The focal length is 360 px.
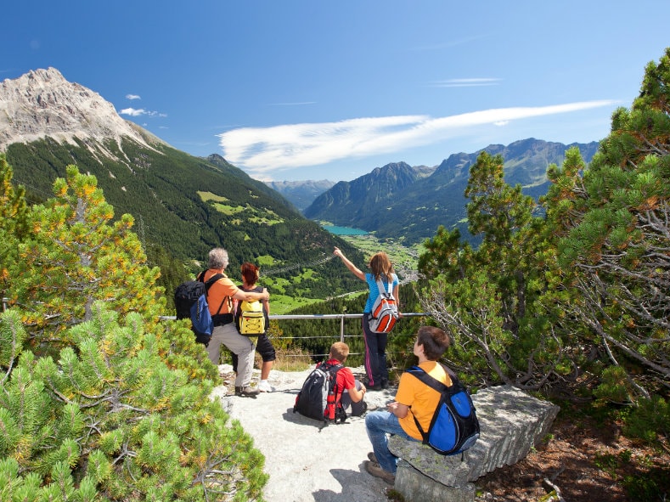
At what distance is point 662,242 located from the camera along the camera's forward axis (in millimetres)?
4050

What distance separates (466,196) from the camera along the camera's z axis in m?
7.28

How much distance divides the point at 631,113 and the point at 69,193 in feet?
22.1

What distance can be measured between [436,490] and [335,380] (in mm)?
2032

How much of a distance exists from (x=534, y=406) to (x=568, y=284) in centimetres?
164

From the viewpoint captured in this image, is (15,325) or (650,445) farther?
(650,445)

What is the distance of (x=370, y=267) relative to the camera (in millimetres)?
5956

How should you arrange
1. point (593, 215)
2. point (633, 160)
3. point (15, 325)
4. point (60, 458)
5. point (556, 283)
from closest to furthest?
point (60, 458) < point (15, 325) < point (593, 215) < point (633, 160) < point (556, 283)

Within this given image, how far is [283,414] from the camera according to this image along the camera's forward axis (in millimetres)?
5446

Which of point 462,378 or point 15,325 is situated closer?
point 15,325

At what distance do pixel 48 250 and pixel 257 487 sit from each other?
11.9 feet

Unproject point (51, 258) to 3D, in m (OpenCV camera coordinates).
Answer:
(-3.35, 0.11, 4.17)

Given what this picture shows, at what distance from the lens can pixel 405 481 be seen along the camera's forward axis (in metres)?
3.64

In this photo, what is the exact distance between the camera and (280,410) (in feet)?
18.2

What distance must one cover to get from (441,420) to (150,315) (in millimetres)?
3922

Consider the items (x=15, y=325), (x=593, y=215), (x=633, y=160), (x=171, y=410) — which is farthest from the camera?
(x=633, y=160)

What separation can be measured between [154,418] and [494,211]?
21.6 feet

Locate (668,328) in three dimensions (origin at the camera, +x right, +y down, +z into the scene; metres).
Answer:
(3.16, 0.75, 3.47)

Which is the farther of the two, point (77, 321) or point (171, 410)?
point (77, 321)

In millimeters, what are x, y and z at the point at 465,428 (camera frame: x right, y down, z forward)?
(1196, 1640, 3248)

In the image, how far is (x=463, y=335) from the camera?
6.21 m

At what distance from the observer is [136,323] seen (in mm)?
2190

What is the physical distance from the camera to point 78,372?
1.94 metres
